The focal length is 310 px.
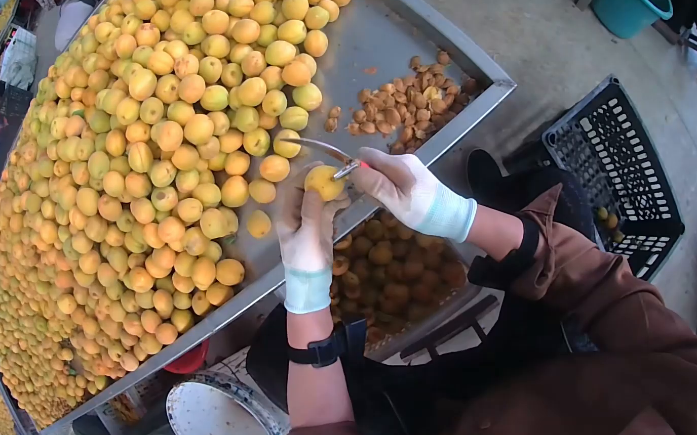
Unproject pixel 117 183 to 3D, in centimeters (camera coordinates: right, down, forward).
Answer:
(-35.3, -4.4, 37.9)

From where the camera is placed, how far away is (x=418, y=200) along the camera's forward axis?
0.301 m

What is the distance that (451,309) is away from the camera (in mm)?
551

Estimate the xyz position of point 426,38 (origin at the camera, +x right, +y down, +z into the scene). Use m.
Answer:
(0.135, -0.292, 0.444)

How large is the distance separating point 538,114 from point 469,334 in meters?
0.661

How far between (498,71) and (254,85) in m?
0.360

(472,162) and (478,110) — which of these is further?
(472,162)

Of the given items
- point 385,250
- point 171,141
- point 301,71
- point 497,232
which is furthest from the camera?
point 385,250

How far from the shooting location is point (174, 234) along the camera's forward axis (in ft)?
1.306

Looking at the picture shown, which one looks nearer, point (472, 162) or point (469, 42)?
point (469, 42)

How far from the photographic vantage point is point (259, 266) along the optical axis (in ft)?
1.684

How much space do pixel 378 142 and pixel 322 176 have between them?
0.165 metres

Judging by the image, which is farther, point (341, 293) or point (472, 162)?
point (472, 162)

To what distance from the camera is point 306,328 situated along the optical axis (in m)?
0.347

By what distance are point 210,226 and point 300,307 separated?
182mm

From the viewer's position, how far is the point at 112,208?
396 mm

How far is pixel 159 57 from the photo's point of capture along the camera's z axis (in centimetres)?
36.2

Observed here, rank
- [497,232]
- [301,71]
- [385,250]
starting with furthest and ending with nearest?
1. [385,250]
2. [301,71]
3. [497,232]

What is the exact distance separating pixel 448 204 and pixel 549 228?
0.132m

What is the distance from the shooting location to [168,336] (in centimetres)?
44.2

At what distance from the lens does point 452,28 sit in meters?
0.390

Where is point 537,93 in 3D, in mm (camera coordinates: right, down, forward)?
(593, -360, 773)

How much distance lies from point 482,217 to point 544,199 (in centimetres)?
9.6
